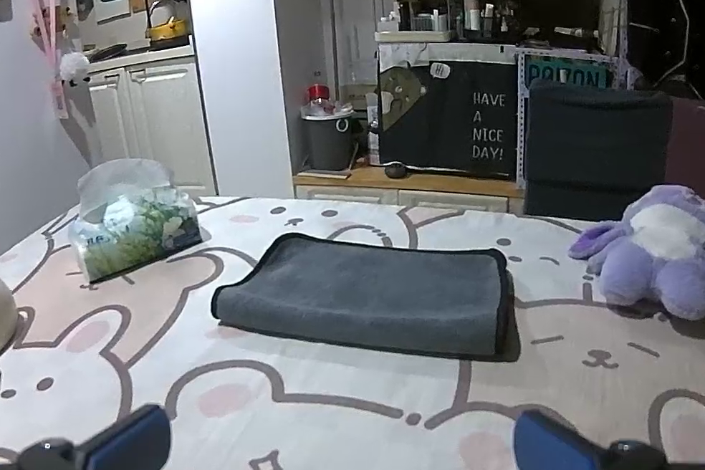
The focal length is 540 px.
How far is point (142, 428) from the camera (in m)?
0.113
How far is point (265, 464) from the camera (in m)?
0.390
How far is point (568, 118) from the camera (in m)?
1.164
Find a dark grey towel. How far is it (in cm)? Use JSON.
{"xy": [437, 303], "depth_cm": 54.5}
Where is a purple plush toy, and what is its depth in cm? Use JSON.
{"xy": [668, 251], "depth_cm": 49.2}
